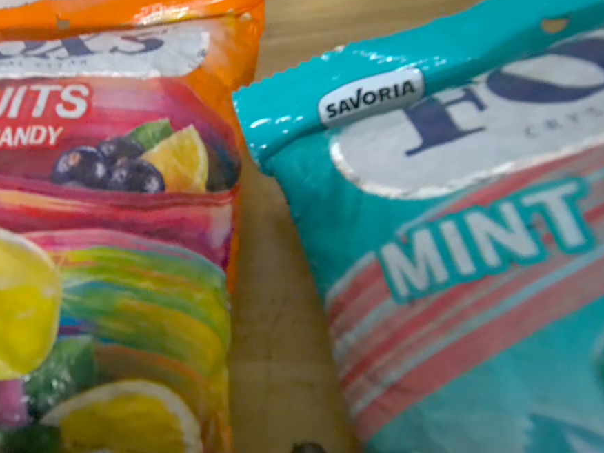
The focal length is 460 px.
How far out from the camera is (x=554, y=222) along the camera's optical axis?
9.3 centimetres

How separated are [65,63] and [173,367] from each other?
3.07 inches

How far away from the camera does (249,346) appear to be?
0.384 ft

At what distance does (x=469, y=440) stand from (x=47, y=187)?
88mm

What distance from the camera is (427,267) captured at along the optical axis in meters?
0.092

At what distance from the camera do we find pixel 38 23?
13.3 cm

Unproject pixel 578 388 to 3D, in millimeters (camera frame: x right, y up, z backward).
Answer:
(36, -21, -81)

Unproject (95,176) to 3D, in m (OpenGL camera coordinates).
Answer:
(-0.046, 0.011, -0.096)

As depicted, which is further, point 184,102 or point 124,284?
point 184,102

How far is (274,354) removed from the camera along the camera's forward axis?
0.382 feet

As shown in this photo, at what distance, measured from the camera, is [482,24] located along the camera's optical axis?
0.398ft

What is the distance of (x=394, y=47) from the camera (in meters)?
0.117

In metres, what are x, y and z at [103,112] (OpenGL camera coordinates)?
(-0.048, 0.026, -0.103)

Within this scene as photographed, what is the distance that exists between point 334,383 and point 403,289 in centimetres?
3.3

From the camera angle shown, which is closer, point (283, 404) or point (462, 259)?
point (462, 259)

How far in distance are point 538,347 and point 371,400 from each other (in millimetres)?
26

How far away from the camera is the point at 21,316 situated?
0.081m

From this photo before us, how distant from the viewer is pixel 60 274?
0.086m
